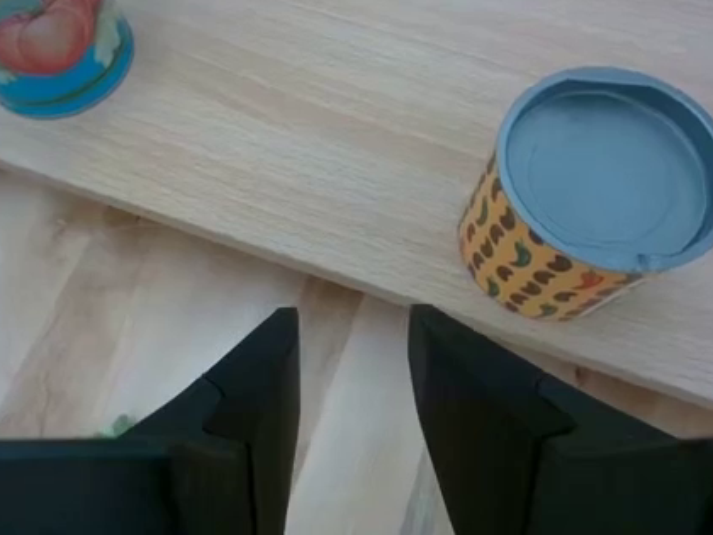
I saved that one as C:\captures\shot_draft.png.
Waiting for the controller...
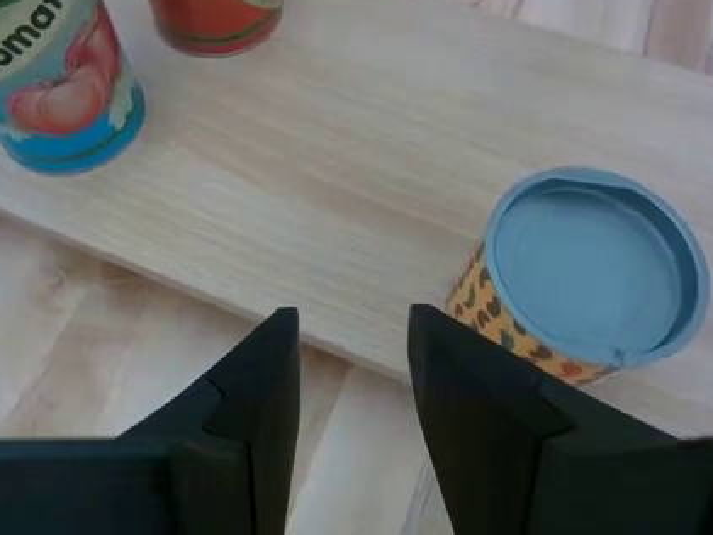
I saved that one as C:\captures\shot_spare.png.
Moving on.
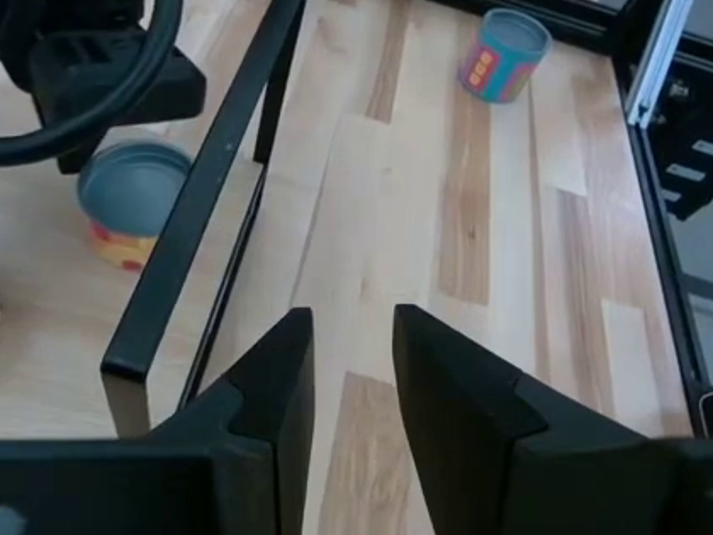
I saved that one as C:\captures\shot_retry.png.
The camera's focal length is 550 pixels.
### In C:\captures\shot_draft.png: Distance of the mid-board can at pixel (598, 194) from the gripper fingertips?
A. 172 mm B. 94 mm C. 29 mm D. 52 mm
B. 94 mm

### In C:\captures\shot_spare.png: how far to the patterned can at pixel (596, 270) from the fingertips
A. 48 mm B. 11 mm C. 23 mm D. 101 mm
D. 101 mm

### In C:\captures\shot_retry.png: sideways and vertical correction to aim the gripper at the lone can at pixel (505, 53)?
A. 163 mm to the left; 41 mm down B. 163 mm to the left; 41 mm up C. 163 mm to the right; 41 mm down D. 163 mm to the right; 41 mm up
D. 163 mm to the right; 41 mm up

